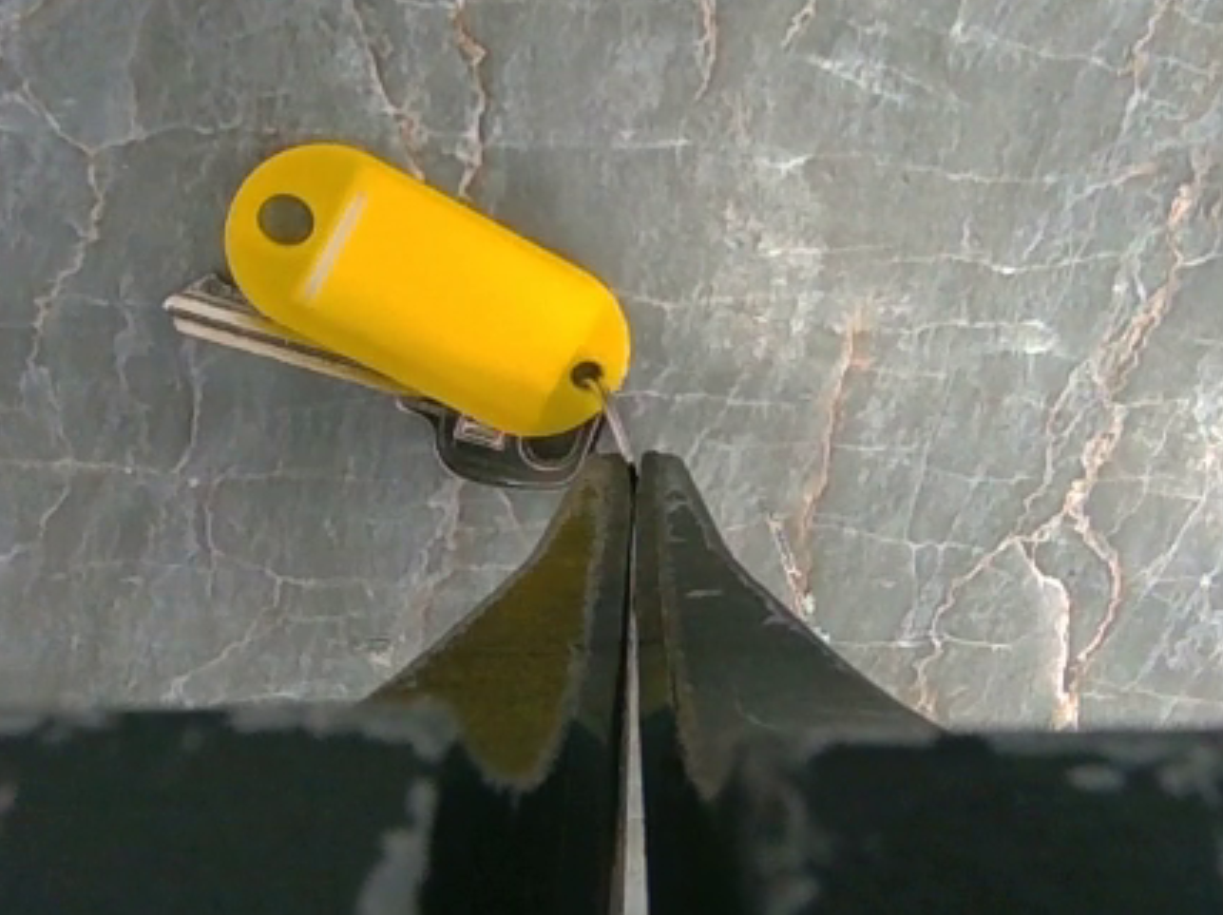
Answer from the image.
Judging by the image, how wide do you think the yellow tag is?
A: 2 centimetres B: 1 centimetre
A
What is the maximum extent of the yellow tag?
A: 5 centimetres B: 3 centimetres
A
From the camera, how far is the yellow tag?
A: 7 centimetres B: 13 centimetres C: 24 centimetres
B
